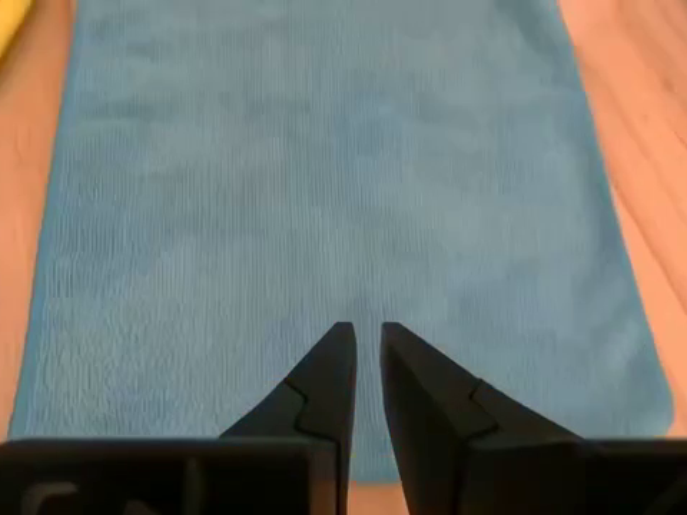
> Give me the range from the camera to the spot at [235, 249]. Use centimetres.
about 23.0 cm
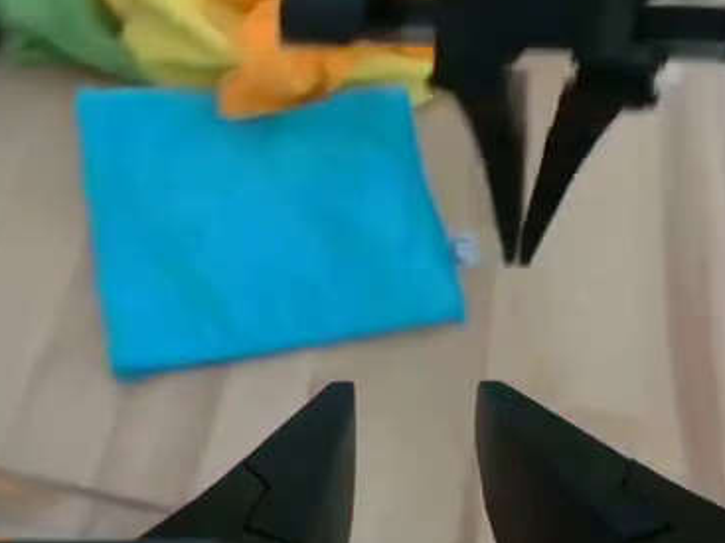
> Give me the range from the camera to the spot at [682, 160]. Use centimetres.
about 44.8 cm
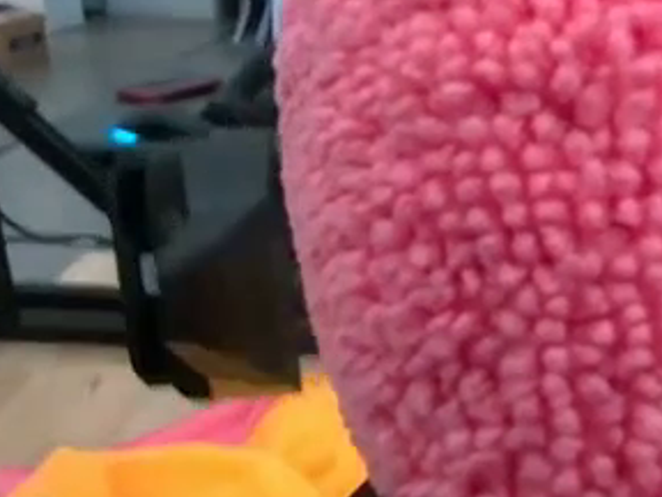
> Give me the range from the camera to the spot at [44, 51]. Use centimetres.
about 459.0 cm
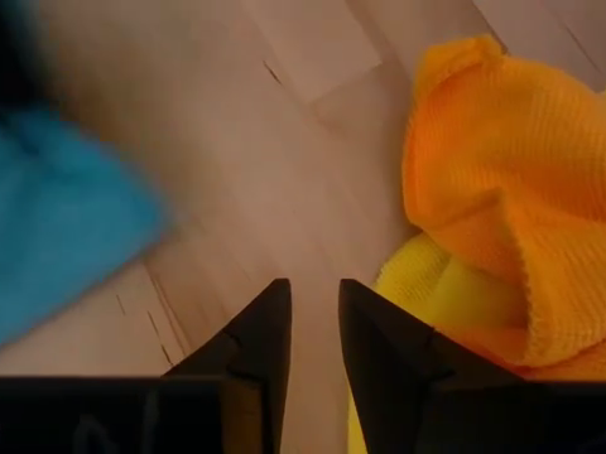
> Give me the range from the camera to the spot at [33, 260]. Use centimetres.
about 16.2 cm
